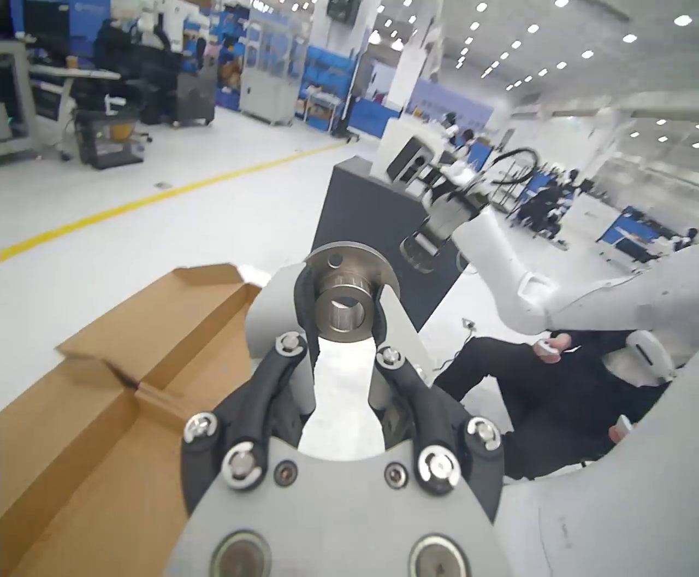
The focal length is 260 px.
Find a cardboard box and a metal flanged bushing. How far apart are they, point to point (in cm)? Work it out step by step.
Cardboard box: at (90, 492), depth ≈ 32.9 cm
Metal flanged bushing: at (350, 273), depth ≈ 13.1 cm
Gap in the image plane ≈ 45.9 cm
Depth gap = 32.9 - 13.1 = 19.8 cm
Distance = √(gap in the image plane² + depth gap²) = √(45.9² + 19.8²) = 50.0 cm
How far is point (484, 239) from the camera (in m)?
0.50
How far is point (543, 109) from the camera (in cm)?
572.4
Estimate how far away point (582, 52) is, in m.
4.71
